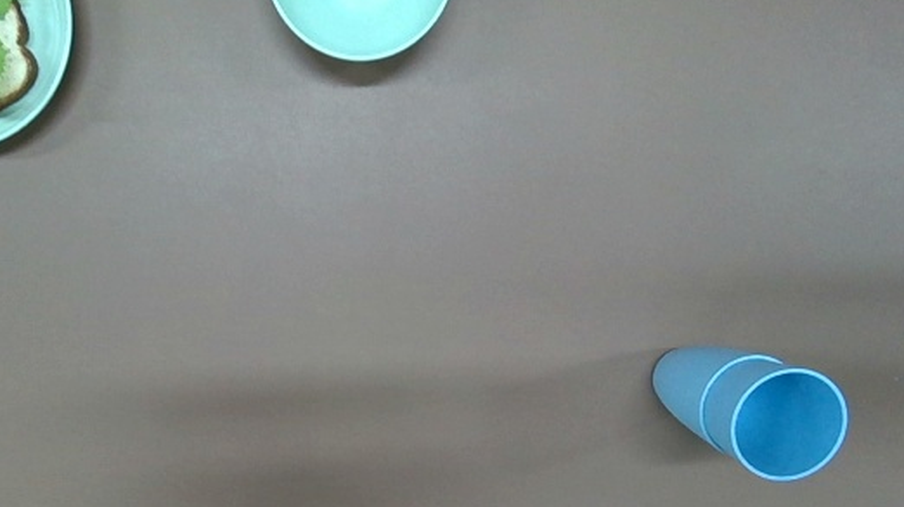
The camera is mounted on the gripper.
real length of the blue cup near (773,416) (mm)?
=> About 146mm.
